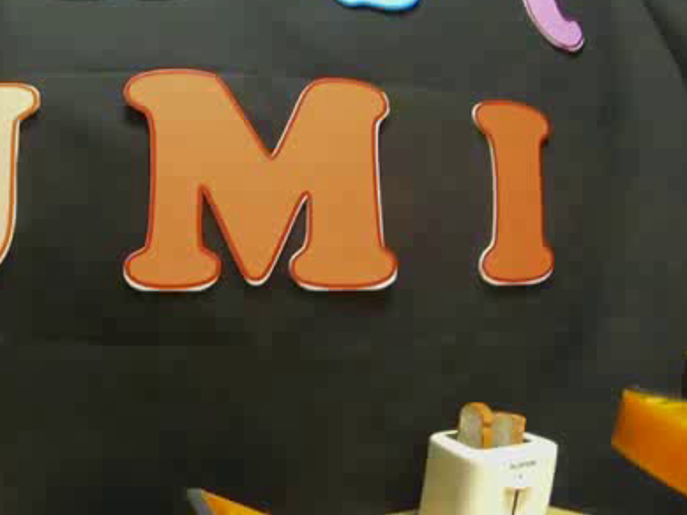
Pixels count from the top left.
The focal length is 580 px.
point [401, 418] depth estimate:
80.2 cm
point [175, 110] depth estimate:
68.5 cm
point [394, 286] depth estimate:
82.2 cm
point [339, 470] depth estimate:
78.7 cm
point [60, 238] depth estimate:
61.7 cm
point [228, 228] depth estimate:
70.2 cm
